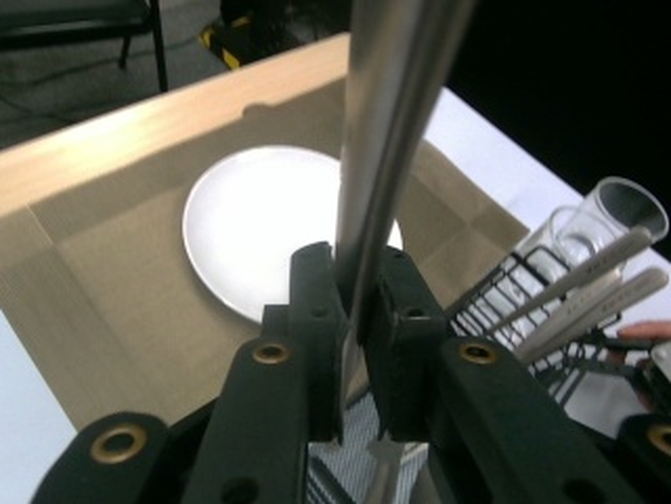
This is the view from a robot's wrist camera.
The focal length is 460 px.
Question: Work out which of the white plate at (x=256, y=225) and the surface at (x=101, y=261) is closer to the camera.
Answer: the surface at (x=101, y=261)

Question: Distance, the surface at (x=487, y=400) to the white plate at (x=256, y=225), in meters?
Answer: 0.373 m

Question: does the surface at (x=107, y=99) exceed 0.94 m in distance from the camera
Answer: yes

Question: Need depth of the surface at (x=607, y=108) from the camera. In meters, please.
Answer: 0.703 m

Question: how far away is the surface at (x=107, y=99) from the surface at (x=101, y=261)
In meters, please.
Answer: 1.195 m

Question: How far into the scene is the surface at (x=487, y=400), counting from the camera, in meters?
Answer: 0.062 m

